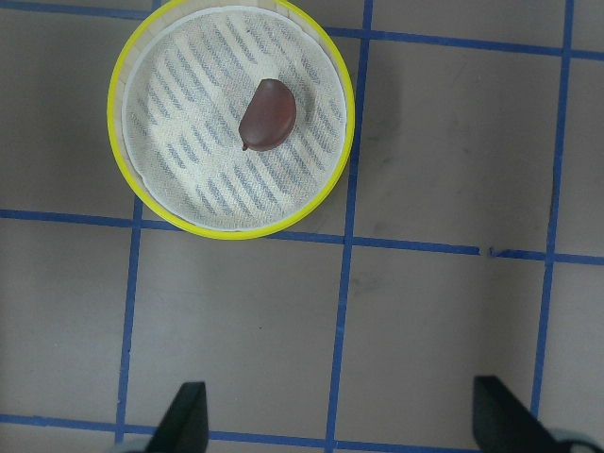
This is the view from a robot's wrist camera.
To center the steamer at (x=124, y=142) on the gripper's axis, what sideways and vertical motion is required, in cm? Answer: left 18.0 cm, up 11.4 cm
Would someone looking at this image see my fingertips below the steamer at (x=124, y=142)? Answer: yes
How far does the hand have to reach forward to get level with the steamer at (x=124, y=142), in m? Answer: about 0.257 m
